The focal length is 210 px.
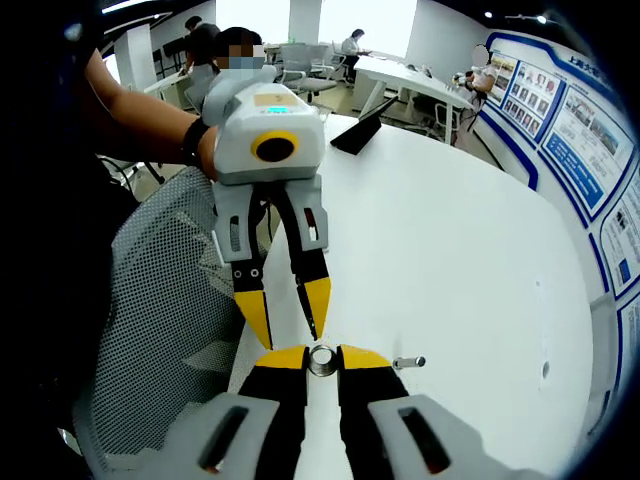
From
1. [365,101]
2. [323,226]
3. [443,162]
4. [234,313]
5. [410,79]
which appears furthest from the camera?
[365,101]

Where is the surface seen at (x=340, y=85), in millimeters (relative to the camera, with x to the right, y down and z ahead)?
(307, -2965, 3035)

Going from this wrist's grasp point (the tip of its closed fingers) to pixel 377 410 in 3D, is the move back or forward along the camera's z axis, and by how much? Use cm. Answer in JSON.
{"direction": "back", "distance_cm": 7.7}

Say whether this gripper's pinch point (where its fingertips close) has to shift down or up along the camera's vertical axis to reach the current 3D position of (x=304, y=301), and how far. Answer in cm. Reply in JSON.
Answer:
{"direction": "up", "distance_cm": 2.0}

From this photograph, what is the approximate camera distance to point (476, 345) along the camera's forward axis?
0.765 ft

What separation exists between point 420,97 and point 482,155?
4.072 ft

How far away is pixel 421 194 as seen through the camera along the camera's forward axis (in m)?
0.39

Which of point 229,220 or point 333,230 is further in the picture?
point 333,230

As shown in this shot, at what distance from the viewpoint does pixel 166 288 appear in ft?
0.56

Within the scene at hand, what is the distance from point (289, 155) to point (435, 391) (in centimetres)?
30.7

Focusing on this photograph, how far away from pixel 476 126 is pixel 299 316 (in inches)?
163.13

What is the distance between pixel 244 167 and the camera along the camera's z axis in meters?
0.12

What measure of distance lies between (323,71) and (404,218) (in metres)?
3.48

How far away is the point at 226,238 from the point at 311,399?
0.20m

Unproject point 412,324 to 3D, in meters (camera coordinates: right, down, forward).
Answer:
(0.118, 0.103, 0.251)

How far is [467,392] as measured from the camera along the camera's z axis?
0.20 metres

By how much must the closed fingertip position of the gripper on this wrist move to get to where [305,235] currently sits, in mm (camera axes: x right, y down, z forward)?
(-17, -70, 28)

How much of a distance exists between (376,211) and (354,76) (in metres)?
3.92

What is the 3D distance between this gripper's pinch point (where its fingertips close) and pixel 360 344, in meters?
0.13

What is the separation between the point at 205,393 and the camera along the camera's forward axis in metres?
0.20

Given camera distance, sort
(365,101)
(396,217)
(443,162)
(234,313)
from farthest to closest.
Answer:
1. (365,101)
2. (443,162)
3. (396,217)
4. (234,313)

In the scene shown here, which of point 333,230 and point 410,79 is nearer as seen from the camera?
point 333,230

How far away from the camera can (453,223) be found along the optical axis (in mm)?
356

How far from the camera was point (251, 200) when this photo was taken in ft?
0.47

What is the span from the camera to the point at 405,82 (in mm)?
1290

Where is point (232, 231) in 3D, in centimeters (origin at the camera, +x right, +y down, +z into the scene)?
(-6.3, -1.1, 13.8)

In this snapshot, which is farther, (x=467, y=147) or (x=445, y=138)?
(x=467, y=147)
